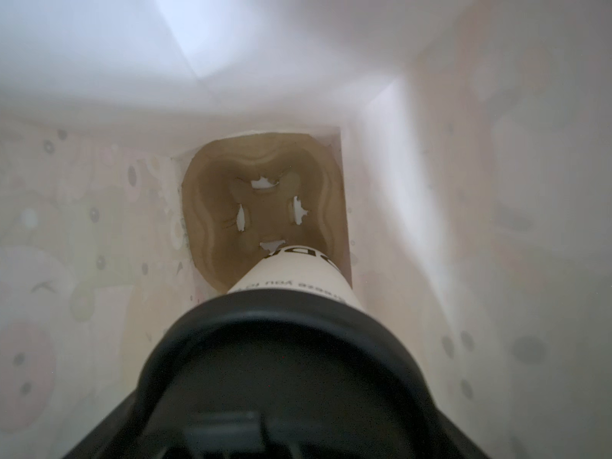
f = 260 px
Looking at this photo, what's the depth of the spot at x=410, y=411, in cm? Round it.
6 cm
Any idea how far the spot at x=402, y=369 is from the spot at x=228, y=293, in cm? Round it.
5 cm
Tell me the distance from the camera to the spot at x=228, y=293. Measure in cm. Round it.
7 cm
